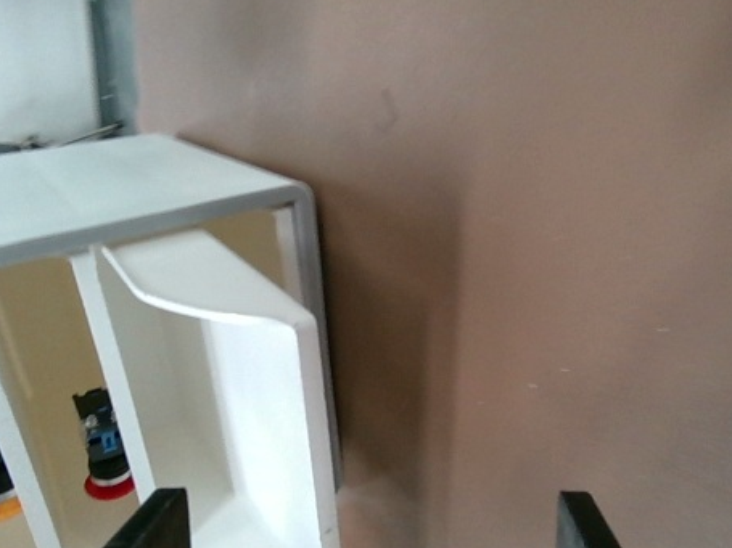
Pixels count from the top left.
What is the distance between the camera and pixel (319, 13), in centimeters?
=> 39.8 centimeters.
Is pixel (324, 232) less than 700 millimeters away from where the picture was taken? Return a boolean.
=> True
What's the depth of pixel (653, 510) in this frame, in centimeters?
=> 25.3 centimeters.
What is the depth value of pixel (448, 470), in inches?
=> 15.3 inches.
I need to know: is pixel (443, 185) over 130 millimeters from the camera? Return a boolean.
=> True
